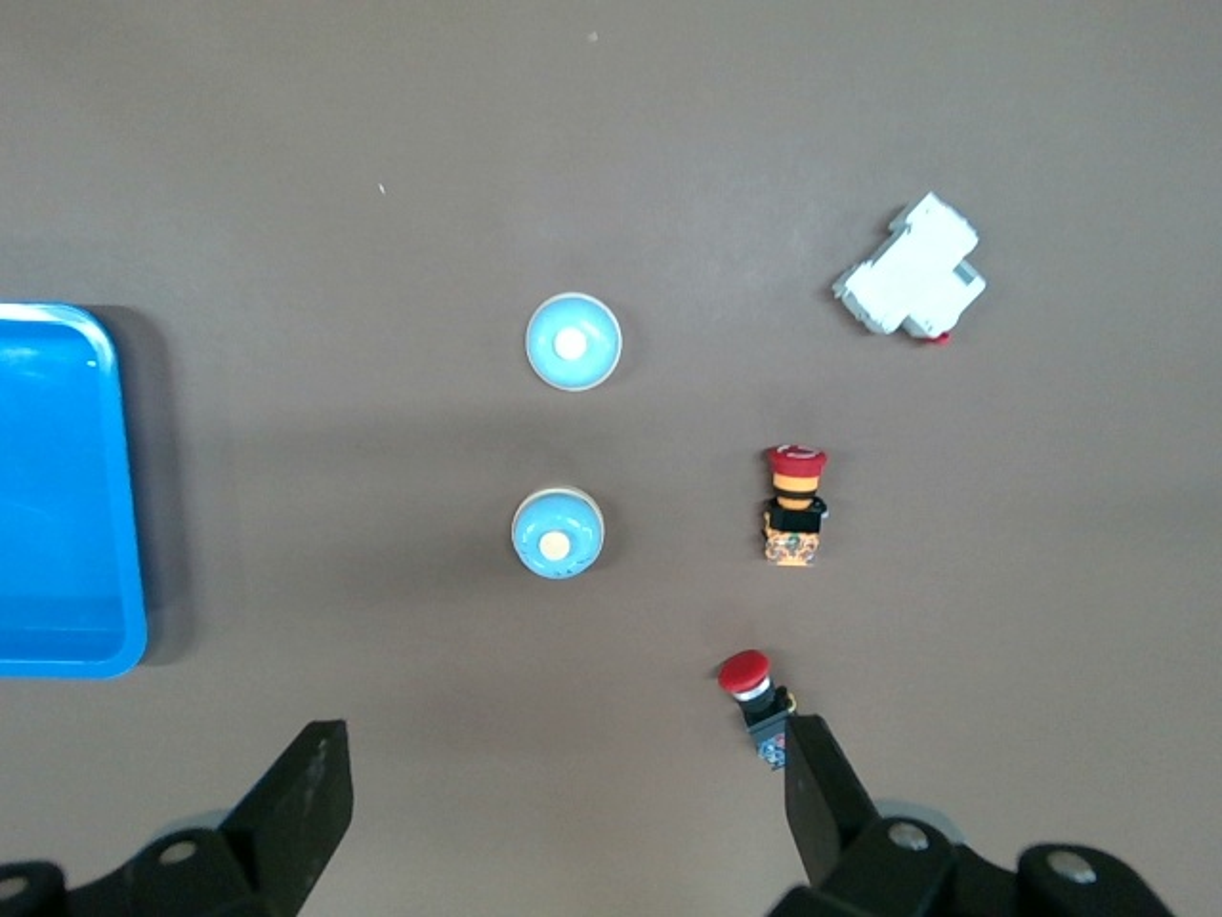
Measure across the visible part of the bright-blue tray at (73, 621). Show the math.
Physical size ~ 26.1 cm
Opposite edges: (73, 308), (73, 677)
Size in the image = 677 - 308 = 369 px
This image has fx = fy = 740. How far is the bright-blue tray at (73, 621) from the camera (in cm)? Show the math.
Depth = focal length * physical size / size in the image = 740 * 26.1 / 369 = 52.3 cm
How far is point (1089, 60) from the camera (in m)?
0.458
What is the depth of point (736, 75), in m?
0.467
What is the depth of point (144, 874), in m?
0.099
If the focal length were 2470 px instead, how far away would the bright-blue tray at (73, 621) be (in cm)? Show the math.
Depth = focal length * physical size / size in the image = 2470 * 26.1 / 369 = 174.7 cm
